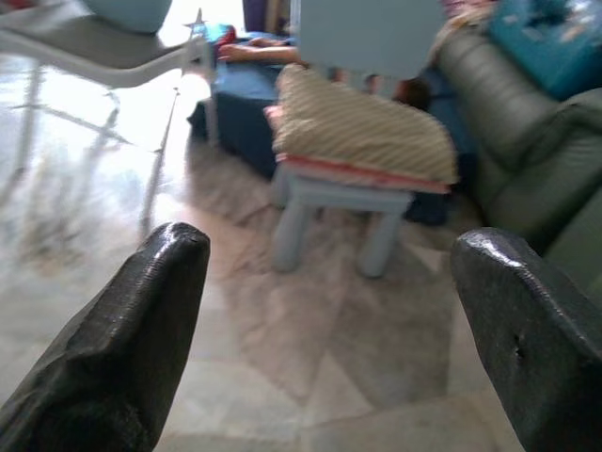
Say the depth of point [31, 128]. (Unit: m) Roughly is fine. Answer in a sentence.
The camera sees point [31, 128] at a depth of 1.03 meters.

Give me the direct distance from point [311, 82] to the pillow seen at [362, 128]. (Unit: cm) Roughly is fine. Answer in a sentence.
distance from point [311, 82] to the pillow seen at [362, 128] is roughly 18 centimeters

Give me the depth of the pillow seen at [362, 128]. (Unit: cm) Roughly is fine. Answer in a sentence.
The camera is separated from the pillow seen at [362, 128] by 84 centimeters.

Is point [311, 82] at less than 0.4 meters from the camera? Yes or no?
No

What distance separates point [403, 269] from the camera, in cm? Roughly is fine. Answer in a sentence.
The depth of point [403, 269] is 111 centimeters.

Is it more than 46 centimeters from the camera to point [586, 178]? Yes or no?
Yes

